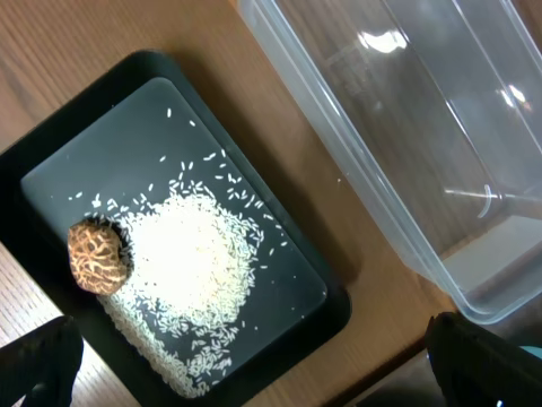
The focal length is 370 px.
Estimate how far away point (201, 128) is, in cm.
31.6
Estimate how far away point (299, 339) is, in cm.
32.9
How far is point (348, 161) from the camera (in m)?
0.285
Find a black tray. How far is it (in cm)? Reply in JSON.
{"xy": [28, 207], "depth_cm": 31.4}
